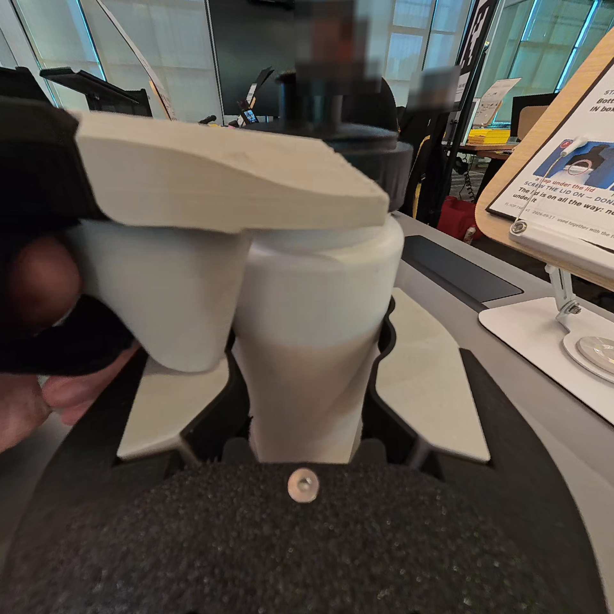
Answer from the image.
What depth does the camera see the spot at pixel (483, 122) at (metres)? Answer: 2.606 m
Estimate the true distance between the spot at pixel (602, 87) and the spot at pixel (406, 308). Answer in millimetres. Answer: 329 mm
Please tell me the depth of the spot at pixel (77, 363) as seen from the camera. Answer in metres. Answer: 0.065 m
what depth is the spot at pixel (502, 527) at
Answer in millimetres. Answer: 47 mm
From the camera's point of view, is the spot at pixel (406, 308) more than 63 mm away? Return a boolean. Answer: True
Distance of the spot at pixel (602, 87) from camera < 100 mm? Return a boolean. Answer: False
